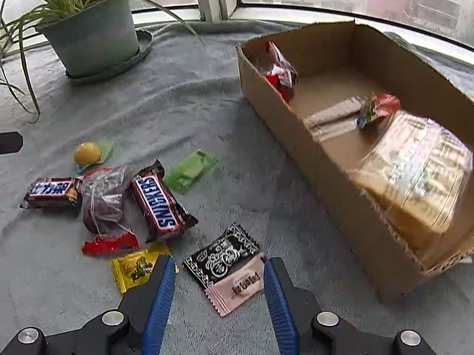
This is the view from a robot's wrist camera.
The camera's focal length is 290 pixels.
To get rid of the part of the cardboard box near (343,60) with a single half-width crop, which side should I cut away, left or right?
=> Right
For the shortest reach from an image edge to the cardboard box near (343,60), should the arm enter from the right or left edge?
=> Right
